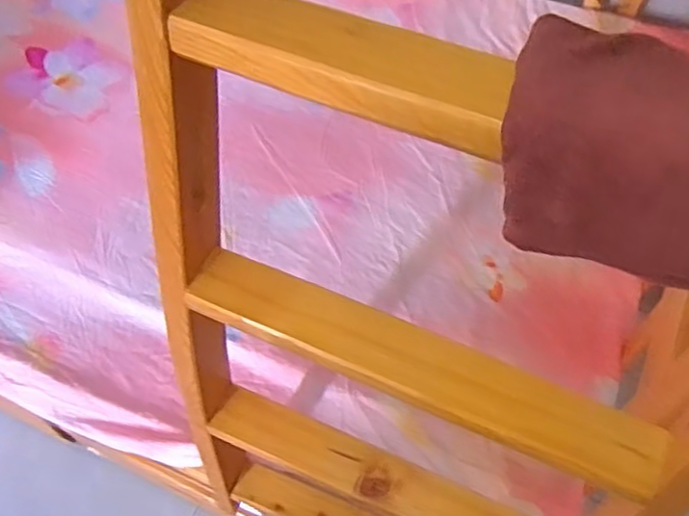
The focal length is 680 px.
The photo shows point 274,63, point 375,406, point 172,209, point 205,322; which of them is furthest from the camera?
point 375,406

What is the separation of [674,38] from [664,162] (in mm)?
1496

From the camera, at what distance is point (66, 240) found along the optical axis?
1.33 metres

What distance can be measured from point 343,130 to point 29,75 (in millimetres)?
734

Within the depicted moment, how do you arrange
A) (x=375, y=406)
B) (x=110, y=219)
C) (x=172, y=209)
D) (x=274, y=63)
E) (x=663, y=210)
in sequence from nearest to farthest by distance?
1. (x=663, y=210)
2. (x=274, y=63)
3. (x=172, y=209)
4. (x=375, y=406)
5. (x=110, y=219)

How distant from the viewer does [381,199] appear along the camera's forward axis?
1.39 meters

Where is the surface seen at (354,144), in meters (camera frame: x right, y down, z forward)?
(0.020, -0.235, 1.474)

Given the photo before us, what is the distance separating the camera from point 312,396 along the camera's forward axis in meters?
1.14

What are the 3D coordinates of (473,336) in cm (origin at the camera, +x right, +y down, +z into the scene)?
(22.4, 14.0, 117.1)

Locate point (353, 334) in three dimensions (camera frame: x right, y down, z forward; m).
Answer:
(0.009, 0.078, 0.667)

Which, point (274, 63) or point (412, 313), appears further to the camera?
point (412, 313)

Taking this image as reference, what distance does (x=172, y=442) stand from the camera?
1.12 metres

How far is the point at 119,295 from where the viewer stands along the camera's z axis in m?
1.23

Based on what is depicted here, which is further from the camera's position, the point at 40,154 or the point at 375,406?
the point at 40,154

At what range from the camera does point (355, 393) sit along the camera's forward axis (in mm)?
1144

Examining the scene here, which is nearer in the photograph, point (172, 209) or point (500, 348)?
point (172, 209)

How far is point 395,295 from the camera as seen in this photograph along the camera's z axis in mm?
1239

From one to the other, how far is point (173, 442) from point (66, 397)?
0.22 m

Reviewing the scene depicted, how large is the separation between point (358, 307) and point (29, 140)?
1121 millimetres

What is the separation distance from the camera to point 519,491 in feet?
3.39

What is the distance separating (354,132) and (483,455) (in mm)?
744

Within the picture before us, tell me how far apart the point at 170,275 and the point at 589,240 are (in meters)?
0.36

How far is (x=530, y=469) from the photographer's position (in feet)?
3.39
